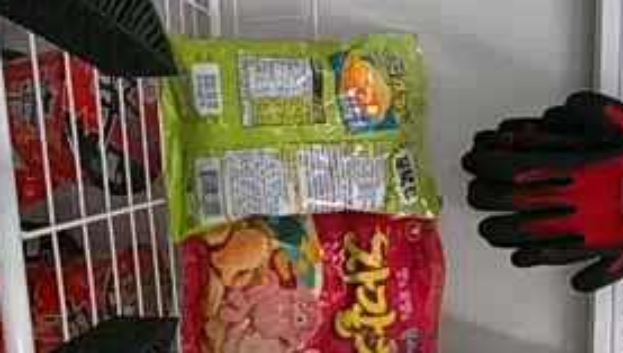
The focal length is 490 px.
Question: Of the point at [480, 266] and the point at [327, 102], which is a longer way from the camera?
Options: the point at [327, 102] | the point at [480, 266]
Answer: the point at [480, 266]

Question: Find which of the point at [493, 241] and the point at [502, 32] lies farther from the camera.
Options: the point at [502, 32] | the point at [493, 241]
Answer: the point at [502, 32]

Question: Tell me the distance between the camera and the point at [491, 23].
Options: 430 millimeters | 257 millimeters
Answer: 430 millimeters

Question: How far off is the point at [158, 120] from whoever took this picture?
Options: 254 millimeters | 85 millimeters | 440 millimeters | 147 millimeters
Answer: 440 millimeters

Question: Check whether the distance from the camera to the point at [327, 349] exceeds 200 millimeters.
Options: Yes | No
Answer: Yes

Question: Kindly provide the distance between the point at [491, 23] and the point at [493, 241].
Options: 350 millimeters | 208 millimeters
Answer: 208 millimeters

